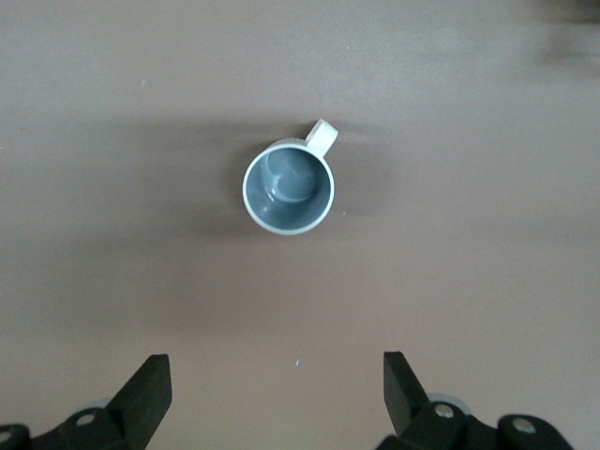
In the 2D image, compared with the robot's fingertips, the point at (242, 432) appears lower.
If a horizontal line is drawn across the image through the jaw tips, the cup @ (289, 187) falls above it.
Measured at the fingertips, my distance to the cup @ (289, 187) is 271mm.
